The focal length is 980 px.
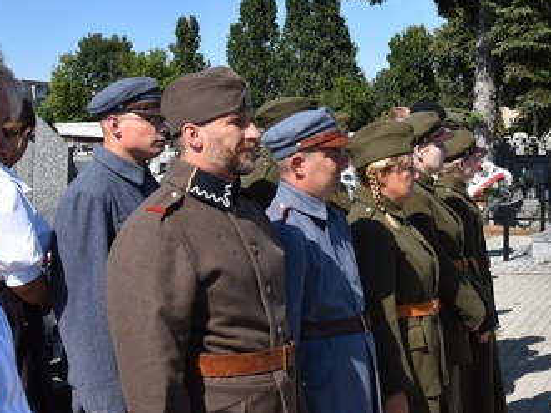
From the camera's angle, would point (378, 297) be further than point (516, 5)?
No

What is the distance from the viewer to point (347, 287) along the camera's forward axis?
3.55 meters

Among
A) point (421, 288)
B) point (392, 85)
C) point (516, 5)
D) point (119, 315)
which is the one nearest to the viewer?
point (119, 315)

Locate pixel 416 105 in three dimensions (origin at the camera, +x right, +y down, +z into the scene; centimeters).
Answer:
(102, -73, 698)

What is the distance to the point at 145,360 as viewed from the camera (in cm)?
271

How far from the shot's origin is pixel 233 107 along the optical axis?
2.97 m

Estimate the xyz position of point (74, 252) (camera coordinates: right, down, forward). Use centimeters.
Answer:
(-70, 16, 353)

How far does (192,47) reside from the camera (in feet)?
258

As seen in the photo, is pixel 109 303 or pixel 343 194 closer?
pixel 109 303

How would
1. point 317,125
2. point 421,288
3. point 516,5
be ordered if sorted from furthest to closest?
point 516,5, point 421,288, point 317,125

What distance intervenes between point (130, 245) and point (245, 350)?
446 millimetres

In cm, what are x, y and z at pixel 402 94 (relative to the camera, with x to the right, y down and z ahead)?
(866, -769, 6625)

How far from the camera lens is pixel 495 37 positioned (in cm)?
2421

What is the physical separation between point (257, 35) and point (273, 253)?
75.2m

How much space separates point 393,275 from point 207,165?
1234mm

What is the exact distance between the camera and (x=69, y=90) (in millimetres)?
76177

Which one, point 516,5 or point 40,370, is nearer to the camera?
point 40,370

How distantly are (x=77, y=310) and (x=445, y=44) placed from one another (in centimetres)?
2540

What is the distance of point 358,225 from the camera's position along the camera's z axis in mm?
3989

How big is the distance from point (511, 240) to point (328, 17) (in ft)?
186

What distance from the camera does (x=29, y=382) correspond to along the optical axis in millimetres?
3527

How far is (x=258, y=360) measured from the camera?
9.50ft

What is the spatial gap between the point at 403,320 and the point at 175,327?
63.8 inches
